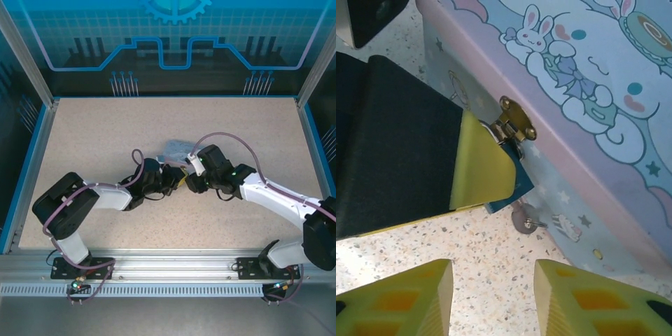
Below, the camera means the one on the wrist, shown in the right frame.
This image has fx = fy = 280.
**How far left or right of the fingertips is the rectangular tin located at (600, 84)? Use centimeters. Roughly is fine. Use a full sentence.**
Compared with the fingertips, the rectangular tin located at (600, 84) sits off to the side by 4 cm to the right.

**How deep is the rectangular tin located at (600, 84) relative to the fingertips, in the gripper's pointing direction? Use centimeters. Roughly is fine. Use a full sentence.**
Only counting the approach direction, the rectangular tin located at (600, 84) is forward of the fingertip plane by 4 cm.

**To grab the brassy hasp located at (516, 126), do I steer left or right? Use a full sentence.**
Compared with the jaws, the brassy hasp located at (516, 126) is off to the right.

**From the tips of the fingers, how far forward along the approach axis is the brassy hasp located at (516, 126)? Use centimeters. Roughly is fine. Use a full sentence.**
Ignoring sideways offset, the brassy hasp located at (516, 126) is ahead of the fingertips along the gripper's pointing direction by 5 cm.

